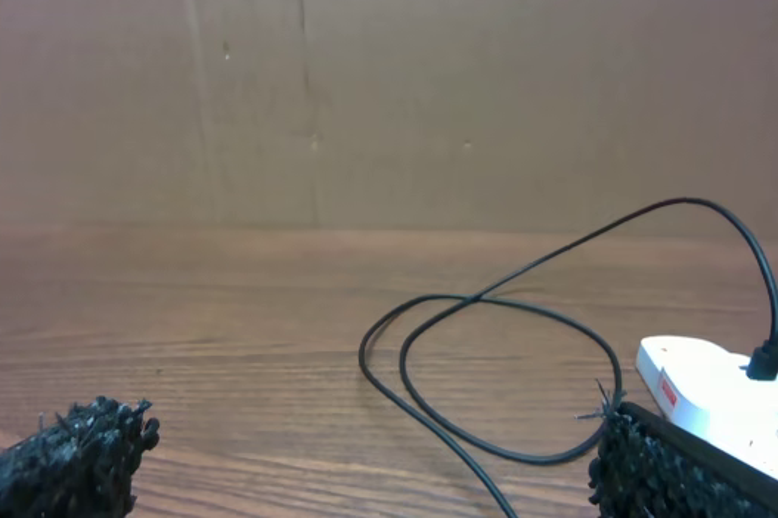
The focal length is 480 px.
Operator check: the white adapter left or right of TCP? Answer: With respect to the fingers, the white adapter is located on the right.
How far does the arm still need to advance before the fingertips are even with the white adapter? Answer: Depth-wise, along the approach, the white adapter lies in front of the fingers by 134 mm.
